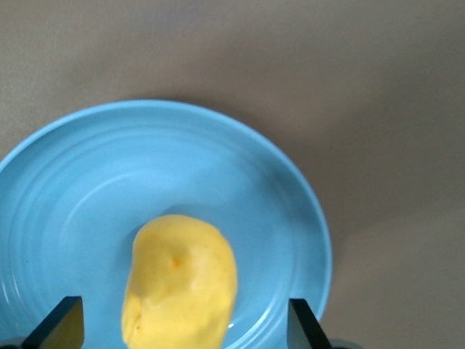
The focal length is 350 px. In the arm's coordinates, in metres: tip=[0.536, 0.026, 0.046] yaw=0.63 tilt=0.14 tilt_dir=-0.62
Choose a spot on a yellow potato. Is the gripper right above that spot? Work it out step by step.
Yellow potato: pixel (183, 283)
Spot straight below the gripper: (188, 305)
Gap right in the picture ~ -0.002 m
Gap up in the picture ~ 0.010 m
Picture right, in the arm's axes = (cos(yaw), sin(yaw)) = (cos(0.63), sin(0.63)) = (0.808, 0.589)
Picture up, in the arm's axes = (-sin(yaw), cos(yaw)) = (-0.589, 0.808)
Move = gap right * picture right + gap up * picture up = -0.002 * (0.808, 0.589) + 0.010 * (-0.589, 0.808) = (-0.008, 0.007) m
Target = tip + move = (0.536, 0.026) + (-0.008, 0.007) = (0.528, 0.033) m
Distance to move = sqrt((-0.008)**2 + 0.007**2) = 0.011 m
Lined up (within 0.02 m)? 0.011 < 0.02, so yes
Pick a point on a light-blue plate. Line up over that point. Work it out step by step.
Light-blue plate: pixel (58, 213)
Spot straight below the gripper: (188, 305)
Gap right in the picture ~ -0.073 m
Gap up in the picture ~ 0.032 m
Picture right, in the arm's axes = (cos(yaw), sin(yaw)) = (cos(0.63), sin(0.63)) = (0.808, 0.589)
Picture up, in the arm's axes = (-sin(yaw), cos(yaw)) = (-0.589, 0.808)
Move = gap right * picture right + gap up * picture up = -0.073 * (0.808, 0.589) + 0.032 * (-0.589, 0.808) = (-0.078, -0.017) m
Target = tip + move = (0.536, 0.026) + (-0.078, -0.017) = (0.458, 0.009) m
Distance to move = sqrt((-0.078)**2 + (-0.017)**2) = 0.080 m
Already lined up (within 0.02 m)? 0.080 >= 0.02, so no
